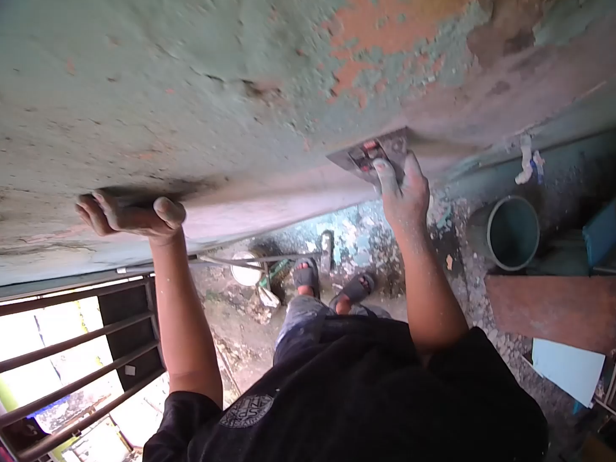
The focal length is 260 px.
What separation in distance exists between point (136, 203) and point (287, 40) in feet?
0.742

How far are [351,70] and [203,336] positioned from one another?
1.239 feet

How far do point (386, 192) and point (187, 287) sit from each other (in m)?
0.295

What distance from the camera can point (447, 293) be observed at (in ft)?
1.120

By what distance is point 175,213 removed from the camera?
24.6 cm

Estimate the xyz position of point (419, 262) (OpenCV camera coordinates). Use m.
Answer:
(0.153, 0.045, 0.334)

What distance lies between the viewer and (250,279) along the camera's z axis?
1.408 meters

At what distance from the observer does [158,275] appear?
0.317m

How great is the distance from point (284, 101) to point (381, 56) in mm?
66

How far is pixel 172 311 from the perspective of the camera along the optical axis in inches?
12.49

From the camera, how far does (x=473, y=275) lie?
1.284 meters

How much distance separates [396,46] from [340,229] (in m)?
1.318

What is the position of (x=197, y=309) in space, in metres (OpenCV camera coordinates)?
(-0.161, 0.115, 0.342)

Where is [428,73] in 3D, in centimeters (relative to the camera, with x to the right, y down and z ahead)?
(8.1, -10.7, 13.9)

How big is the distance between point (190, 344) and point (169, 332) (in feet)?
0.120

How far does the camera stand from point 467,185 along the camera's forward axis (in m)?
1.275

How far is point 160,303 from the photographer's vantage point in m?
0.325

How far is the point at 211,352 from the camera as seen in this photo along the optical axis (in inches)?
14.12
